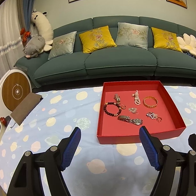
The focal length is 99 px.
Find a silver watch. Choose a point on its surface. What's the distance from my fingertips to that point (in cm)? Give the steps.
Where the fingertips would meet: at (110, 128), depth ≈ 13.1 cm
Silver watch: at (129, 120), depth ≈ 30.0 cm
Forward = object depth − fingertip depth = 30.0 − 13.1 = 16.9 cm
Right of the fingertips ≈ 5.8 cm
Down from the fingertips ≈ 1.9 cm
Total distance = √(forward² + right² + down²) = √(16.9² + 5.8² + 1.9²) = 18.0 cm
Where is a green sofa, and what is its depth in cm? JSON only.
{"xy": [118, 63], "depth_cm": 85.2}
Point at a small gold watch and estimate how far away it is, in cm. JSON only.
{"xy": [117, 98], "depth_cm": 37.1}
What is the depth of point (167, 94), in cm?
32.1
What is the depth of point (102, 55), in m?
0.910
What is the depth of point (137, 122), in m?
0.289
